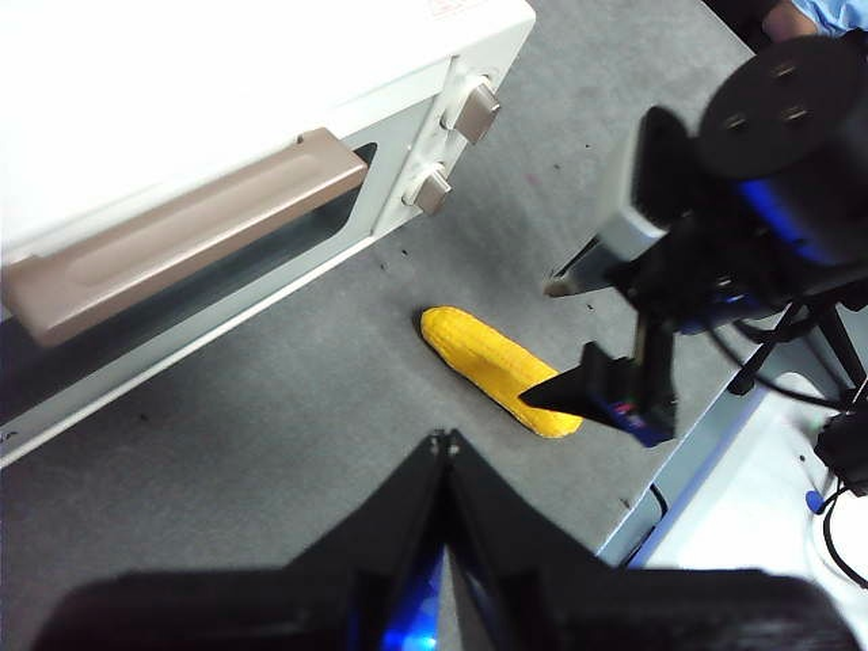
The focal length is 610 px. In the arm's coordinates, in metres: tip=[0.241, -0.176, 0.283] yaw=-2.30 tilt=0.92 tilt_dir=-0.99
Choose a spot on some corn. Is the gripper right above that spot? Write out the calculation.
Corn: at (495, 370)
Going straight down, the gripper lands at: (298, 608)
Gap right in the image ≈ 0.115 m
Gap up in the image ≈ 0.150 m
Image right, in the arm's axes = (cos(yaw), sin(yaw)) = (cos(-2.30), sin(-2.30)) = (-0.666, -0.746)
Image up, in the arm's axes = (-sin(yaw), cos(yaw)) = (0.746, -0.666)
Move = gap right · image right + gap up · image up = 0.115 · (-0.666, -0.746) + 0.150 · (0.746, -0.666) = (0.035, -0.186) m
New position = tip + move = (0.241, -0.176) + (0.035, -0.186) = (0.276, -0.362) m
Length of the move = √(0.035² + (-0.186)²) = 0.189 m
Lined up (within 0.02 m)? 0.189 ≥ 0.02, so no
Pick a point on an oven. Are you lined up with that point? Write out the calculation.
Oven: at (205, 122)
Going straight down, the gripper lands at: (298, 608)
Gap right in the image ≈ -0.071 m
Gap up in the image ≈ 0.139 m
Image right, in the arm's axes = (cos(yaw), sin(yaw)) = (cos(-2.30), sin(-2.30)) = (-0.666, -0.746)
Image up, in the arm's axes = (-sin(yaw), cos(yaw)) = (0.746, -0.666)
Move = gap right · image right + gap up · image up = -0.071 · (-0.666, -0.746) + 0.139 · (0.746, -0.666) = (0.151, -0.040) m
New position = tip + move = (0.241, -0.176) + (0.151, -0.040) = (0.392, -0.216) m
Length of the move = √(0.151² + (-0.040)²) = 0.156 m
Lined up (within 0.02 m)? 0.156 ≥ 0.02, so no
